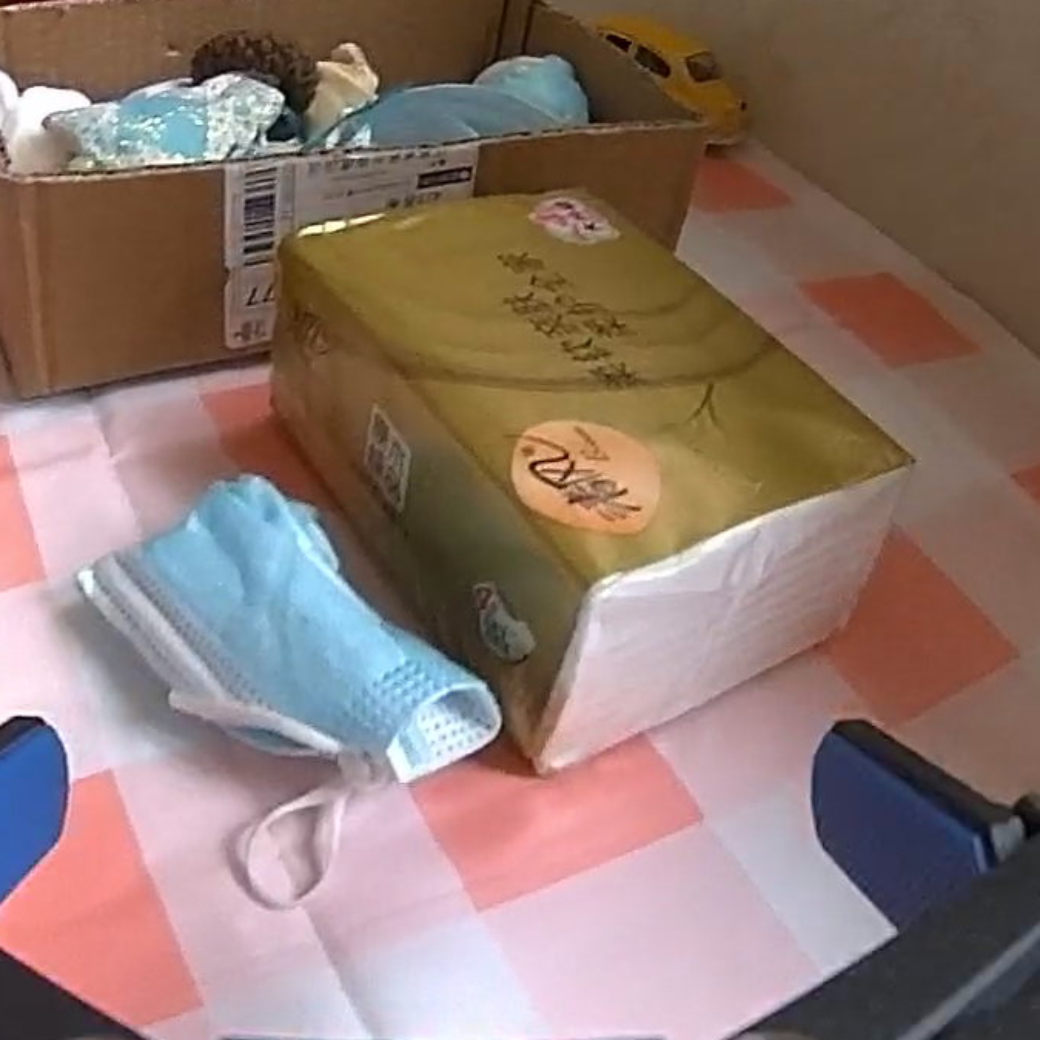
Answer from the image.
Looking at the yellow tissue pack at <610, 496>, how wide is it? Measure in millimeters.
Width-wise, the yellow tissue pack at <610, 496> comes in at 142 mm.
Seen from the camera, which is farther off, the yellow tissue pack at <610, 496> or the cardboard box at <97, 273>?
Between the yellow tissue pack at <610, 496> and the cardboard box at <97, 273>, the object deeper in the scene is the cardboard box.
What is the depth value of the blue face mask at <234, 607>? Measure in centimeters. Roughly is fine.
The range from the camera to the blue face mask at <234, 607> is 22 cm.
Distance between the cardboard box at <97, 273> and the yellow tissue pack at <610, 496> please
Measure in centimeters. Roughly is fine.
The actual distance between the cardboard box at <97, 273> and the yellow tissue pack at <610, 496> is close to 15 cm.
